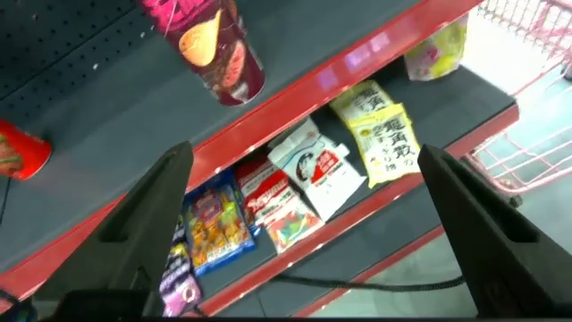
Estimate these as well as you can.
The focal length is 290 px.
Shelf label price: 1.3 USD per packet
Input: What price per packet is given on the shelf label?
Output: 1.3 USD
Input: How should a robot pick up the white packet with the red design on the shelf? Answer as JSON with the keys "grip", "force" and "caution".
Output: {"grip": "pinch the packet across its body", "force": "gentle", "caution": "avoid crushing the contents or dragging the packets beside it"}
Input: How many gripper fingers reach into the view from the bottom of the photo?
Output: Two
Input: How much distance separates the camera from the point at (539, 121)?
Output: About 42.7 in.
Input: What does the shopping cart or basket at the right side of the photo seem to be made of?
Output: Metal wire
